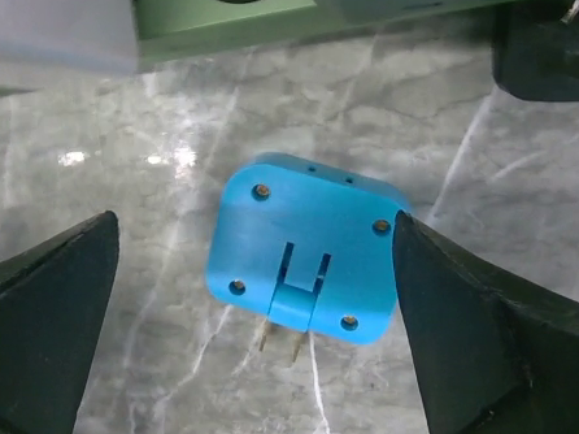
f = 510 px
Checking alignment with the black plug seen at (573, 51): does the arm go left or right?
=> Hmm, right.
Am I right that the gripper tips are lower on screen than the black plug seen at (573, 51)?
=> Yes.
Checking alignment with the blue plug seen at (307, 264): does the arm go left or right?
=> Hmm, right.
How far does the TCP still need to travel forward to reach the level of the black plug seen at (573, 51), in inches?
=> Roughly 1.2 in.
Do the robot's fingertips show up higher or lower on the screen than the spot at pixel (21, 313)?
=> The robot's fingertips are higher in the frame.
